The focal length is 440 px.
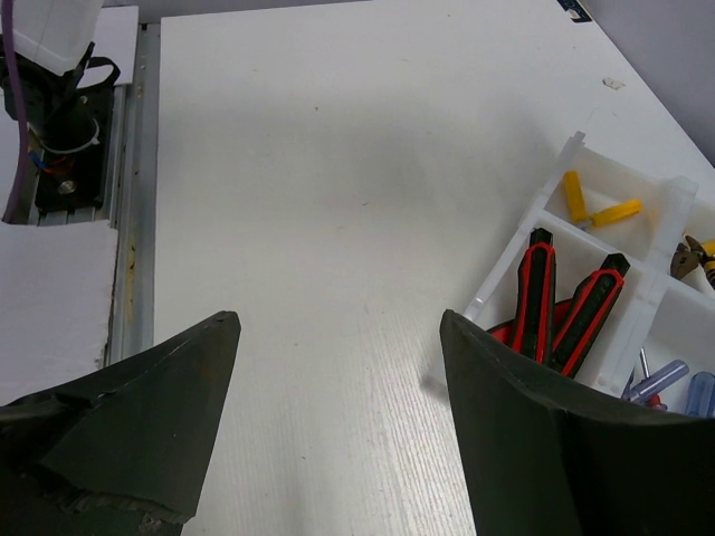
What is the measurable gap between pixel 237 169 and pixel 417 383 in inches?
13.01

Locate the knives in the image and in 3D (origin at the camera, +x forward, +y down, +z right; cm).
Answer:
(560, 302), at (42.6, 2.7, 19.8)

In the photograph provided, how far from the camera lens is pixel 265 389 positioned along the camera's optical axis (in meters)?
0.401

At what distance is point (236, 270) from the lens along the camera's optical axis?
0.461 meters

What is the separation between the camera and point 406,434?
38.5 centimetres

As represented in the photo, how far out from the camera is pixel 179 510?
0.103 m

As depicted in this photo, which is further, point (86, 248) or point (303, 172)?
point (303, 172)

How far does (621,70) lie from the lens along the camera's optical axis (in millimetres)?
657

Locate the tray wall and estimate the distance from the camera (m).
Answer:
(525, 230), 0.400 m

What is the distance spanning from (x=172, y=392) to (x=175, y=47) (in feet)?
2.304

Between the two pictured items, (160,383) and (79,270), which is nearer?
(160,383)

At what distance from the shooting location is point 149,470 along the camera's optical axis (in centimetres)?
8.7

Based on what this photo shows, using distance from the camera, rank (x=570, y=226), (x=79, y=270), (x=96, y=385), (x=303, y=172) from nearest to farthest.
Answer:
(x=96, y=385) → (x=570, y=226) → (x=79, y=270) → (x=303, y=172)

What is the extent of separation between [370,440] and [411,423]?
40 millimetres

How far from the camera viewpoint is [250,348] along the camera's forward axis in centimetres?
41.9

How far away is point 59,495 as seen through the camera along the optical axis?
0.207ft

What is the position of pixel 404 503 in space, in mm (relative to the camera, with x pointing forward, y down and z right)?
(358, 188, 39)

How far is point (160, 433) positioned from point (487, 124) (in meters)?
0.589

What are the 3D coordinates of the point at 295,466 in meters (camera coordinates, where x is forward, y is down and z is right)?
(0.369, 0.162, -0.053)
